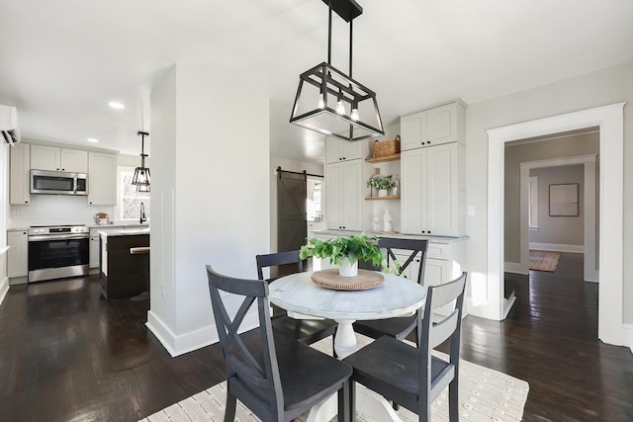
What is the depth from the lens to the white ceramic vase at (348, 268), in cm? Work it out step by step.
Opposite edges: (338, 267), (357, 267)
Physical span across the line of sight ≈ 12.2 cm
Span in pixels = 357 - 338 = 19 px
Focal length ≈ 290 px
Distance = focal length × physical span / span in pixels = 290 × 12.2 / 19 = 186.2 cm
